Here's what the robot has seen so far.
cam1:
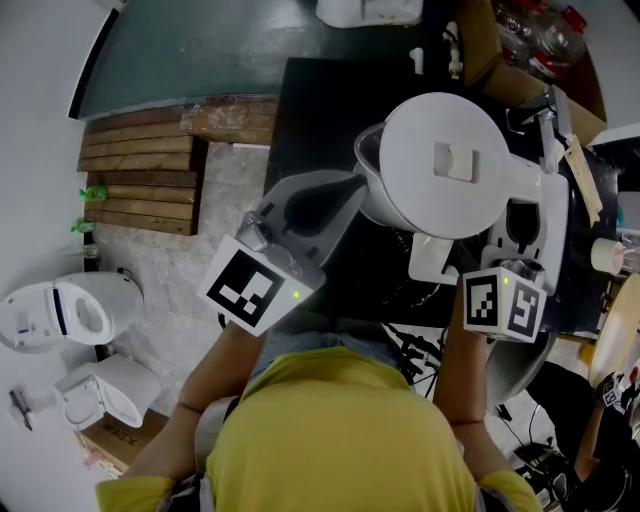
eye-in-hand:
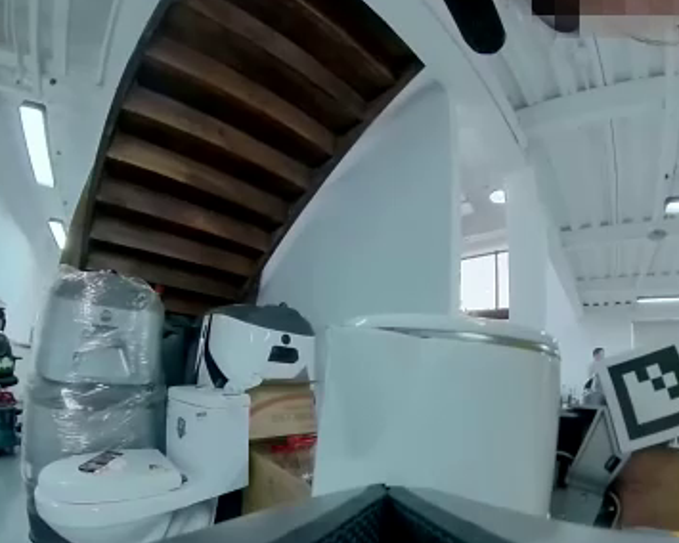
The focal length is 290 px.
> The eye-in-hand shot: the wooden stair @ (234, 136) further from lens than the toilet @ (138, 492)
Yep
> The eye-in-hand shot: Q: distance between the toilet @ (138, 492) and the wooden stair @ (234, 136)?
6 ft
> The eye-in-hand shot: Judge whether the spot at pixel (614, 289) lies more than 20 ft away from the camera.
Nope
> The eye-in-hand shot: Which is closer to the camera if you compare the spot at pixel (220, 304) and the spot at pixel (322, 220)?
The spot at pixel (322, 220)
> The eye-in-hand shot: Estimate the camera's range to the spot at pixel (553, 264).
10 ft
